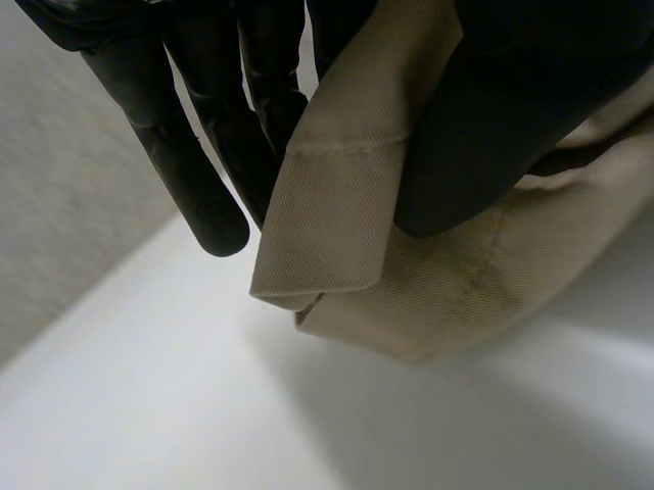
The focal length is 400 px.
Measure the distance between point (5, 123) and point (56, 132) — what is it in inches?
1.98

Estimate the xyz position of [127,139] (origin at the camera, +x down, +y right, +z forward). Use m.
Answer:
(-0.149, -0.273, 0.542)

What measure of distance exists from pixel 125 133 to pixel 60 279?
8.47 inches

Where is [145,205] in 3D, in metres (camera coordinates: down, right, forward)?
(-0.061, -0.260, 0.570)

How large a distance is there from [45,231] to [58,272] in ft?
0.186

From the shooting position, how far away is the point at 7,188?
1.601 feet

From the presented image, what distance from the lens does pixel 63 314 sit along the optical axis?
539 mm

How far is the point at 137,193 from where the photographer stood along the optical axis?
562 mm

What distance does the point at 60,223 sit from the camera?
0.522 m

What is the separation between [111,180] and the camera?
21.36 inches

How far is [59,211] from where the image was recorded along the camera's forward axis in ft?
1.703

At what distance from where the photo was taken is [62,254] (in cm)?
53.0

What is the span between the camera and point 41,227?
51.2 cm

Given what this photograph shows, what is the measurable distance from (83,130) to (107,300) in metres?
0.225

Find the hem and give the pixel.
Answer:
(337, 204)
